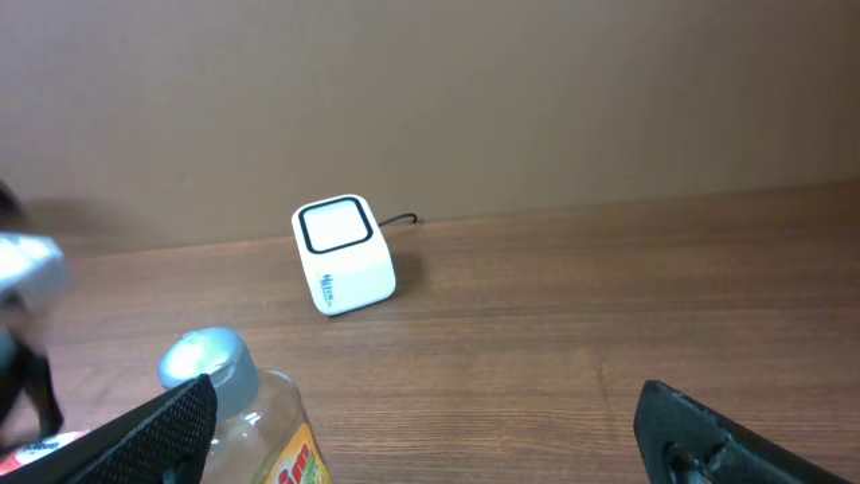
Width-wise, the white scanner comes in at 0.089 metres.
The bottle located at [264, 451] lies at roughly 0.169 metres from the camera.
